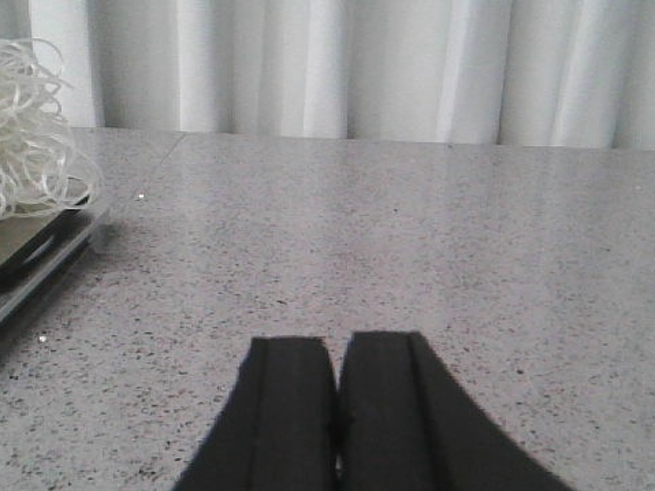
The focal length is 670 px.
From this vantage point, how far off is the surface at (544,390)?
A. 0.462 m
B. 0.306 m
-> B. 0.306 m
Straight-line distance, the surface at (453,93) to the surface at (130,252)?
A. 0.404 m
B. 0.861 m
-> A. 0.404 m
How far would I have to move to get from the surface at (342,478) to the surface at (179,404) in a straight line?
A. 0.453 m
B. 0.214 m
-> B. 0.214 m
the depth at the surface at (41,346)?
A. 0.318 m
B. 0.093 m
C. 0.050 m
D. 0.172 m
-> A. 0.318 m
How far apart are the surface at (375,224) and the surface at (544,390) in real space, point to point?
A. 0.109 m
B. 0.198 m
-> B. 0.198 m
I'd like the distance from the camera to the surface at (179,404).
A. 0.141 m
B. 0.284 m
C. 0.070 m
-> B. 0.284 m
